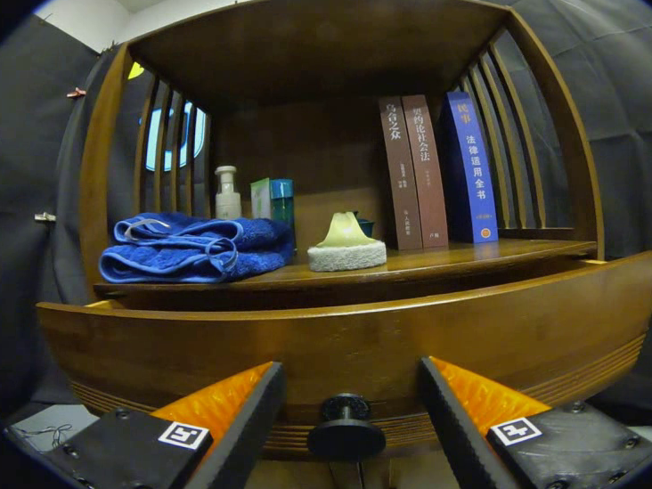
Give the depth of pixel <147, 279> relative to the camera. Around 23.2 cm.
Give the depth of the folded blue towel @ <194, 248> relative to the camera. Around 23.7 cm.
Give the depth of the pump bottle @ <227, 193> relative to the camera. Around 46.8 cm.
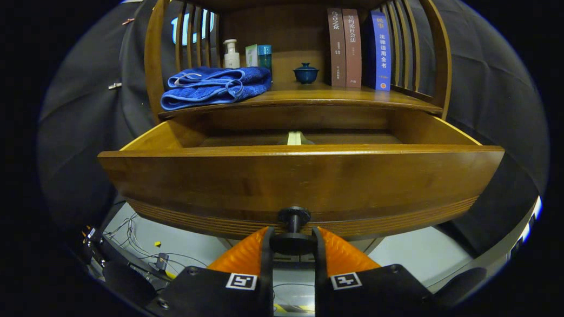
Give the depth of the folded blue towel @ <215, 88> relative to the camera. Around 24.3 cm.
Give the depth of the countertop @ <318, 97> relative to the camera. Around 25.4 cm.
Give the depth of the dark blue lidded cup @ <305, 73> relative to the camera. Around 40.8 cm.
